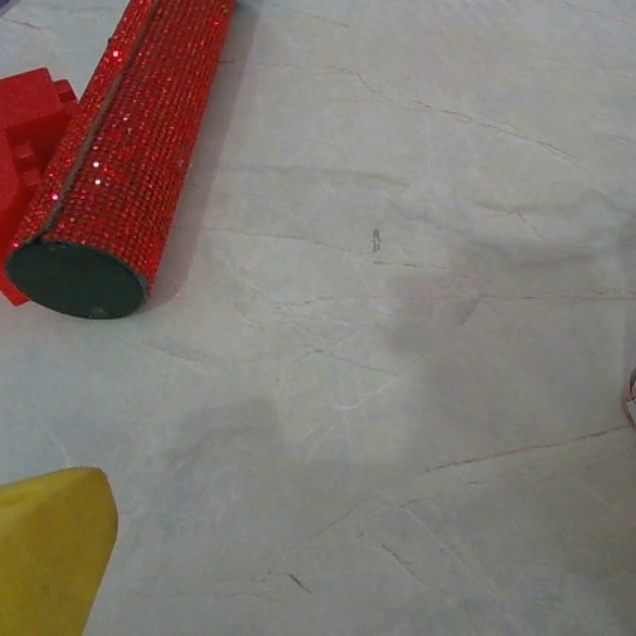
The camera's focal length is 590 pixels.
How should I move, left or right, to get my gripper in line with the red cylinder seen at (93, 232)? left
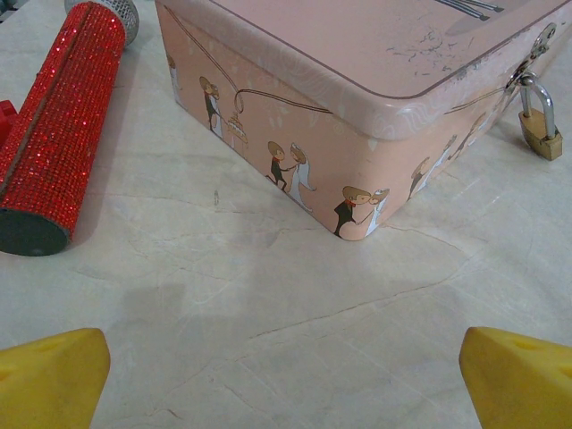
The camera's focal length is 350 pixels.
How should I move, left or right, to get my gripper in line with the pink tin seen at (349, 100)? right
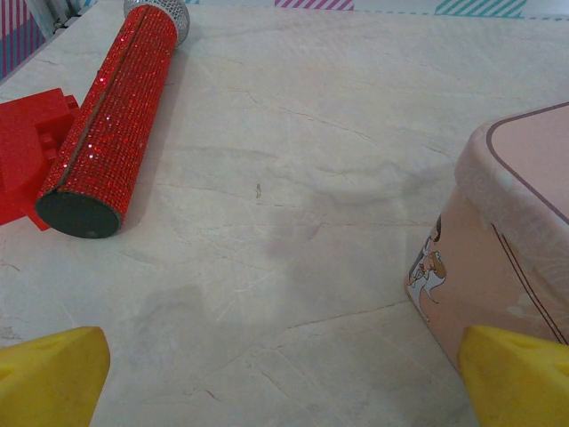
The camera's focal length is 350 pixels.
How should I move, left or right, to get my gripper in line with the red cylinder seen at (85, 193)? left
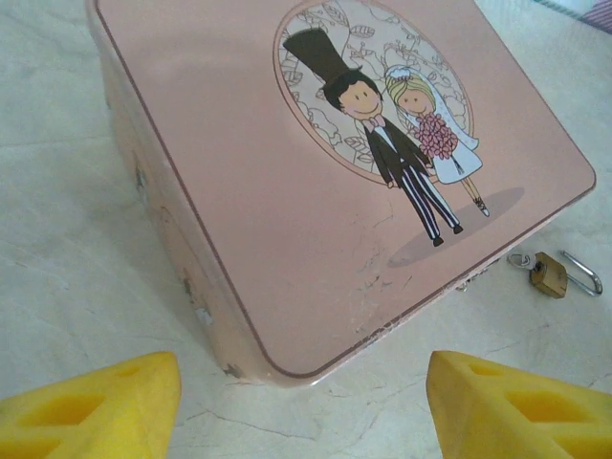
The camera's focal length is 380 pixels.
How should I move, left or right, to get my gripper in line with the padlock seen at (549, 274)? right
